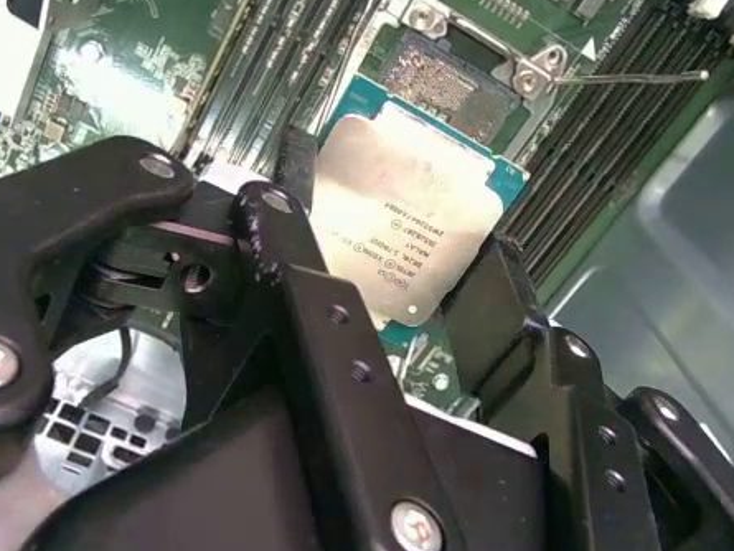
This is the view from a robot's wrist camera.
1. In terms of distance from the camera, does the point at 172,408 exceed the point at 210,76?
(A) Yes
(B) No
(A)
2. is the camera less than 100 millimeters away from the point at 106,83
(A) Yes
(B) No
(B)
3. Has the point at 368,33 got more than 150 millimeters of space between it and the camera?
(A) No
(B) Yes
(B)
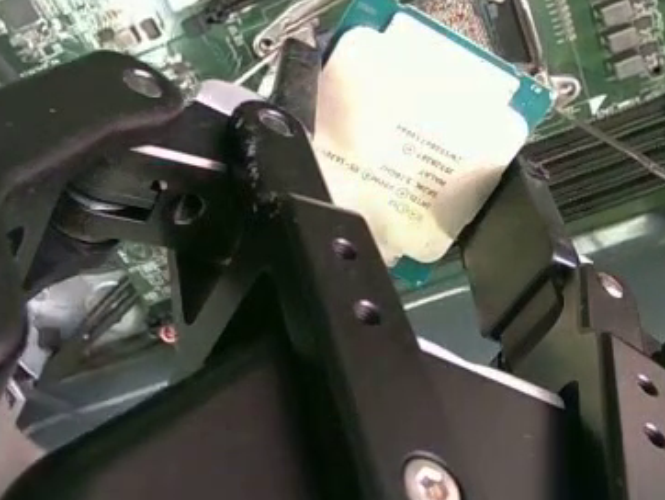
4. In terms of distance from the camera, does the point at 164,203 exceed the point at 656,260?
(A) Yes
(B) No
(B)
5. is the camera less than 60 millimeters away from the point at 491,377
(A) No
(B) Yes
(A)
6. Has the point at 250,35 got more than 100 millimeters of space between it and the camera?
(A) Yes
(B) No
(A)
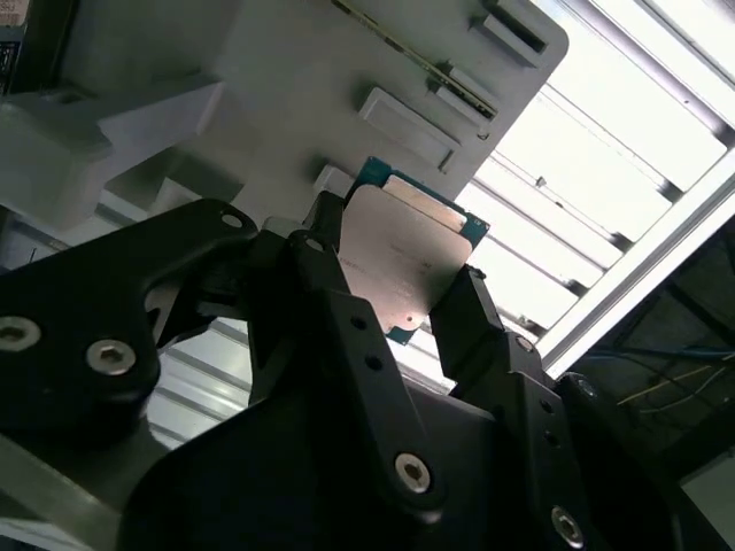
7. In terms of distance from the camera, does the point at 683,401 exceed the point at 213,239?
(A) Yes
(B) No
(A)
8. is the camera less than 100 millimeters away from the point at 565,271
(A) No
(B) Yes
(A)
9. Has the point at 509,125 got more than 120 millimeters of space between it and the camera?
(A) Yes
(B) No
(A)
